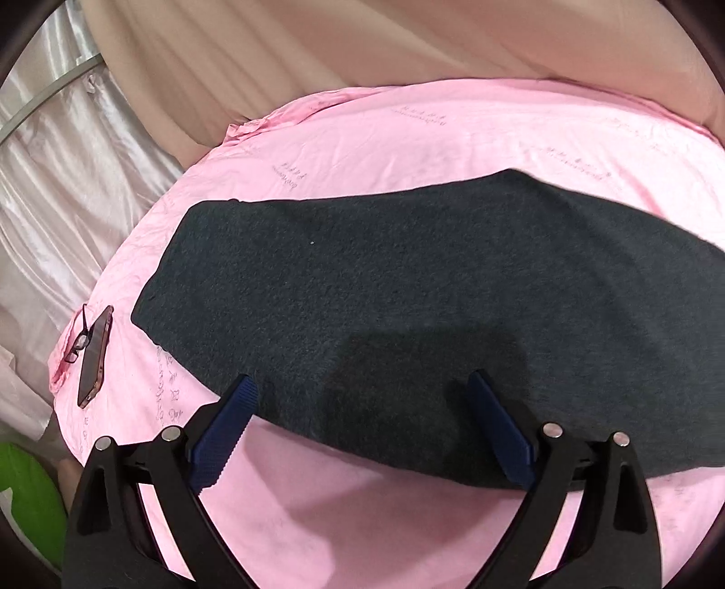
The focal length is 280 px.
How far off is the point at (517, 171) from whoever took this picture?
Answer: 17.4 cm
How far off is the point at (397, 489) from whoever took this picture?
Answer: 10.3 cm
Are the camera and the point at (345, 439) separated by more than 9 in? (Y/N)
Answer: N
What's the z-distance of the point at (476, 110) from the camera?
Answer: 30.0 cm
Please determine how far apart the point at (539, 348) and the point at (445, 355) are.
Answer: 4.7 cm
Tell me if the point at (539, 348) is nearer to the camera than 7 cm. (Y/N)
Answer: N
